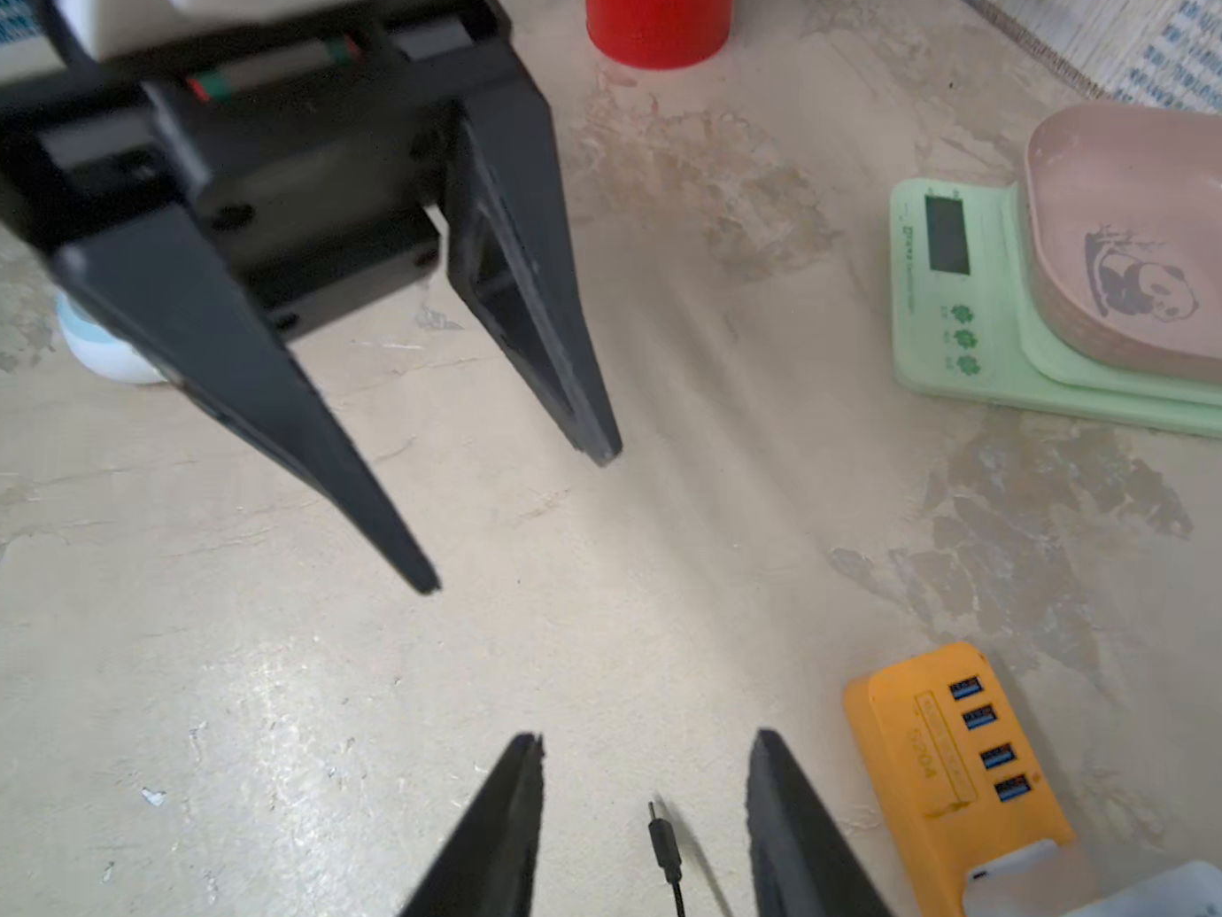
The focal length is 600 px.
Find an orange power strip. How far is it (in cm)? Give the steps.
Pixel: (966, 796)
Edges: (893, 836), (1044, 777)
Apparent span = √((1044 - 893)² + (836 - 777)²) = 162 px
Real span ≈ 5.6 cm
Depth = focal length · real span / apparent span = 600 · 5.6 / 162 = 20.7 cm
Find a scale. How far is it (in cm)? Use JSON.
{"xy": [978, 345], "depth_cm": 30.0}
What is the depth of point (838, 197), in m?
0.373
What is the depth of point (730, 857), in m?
0.225
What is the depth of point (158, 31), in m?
0.103
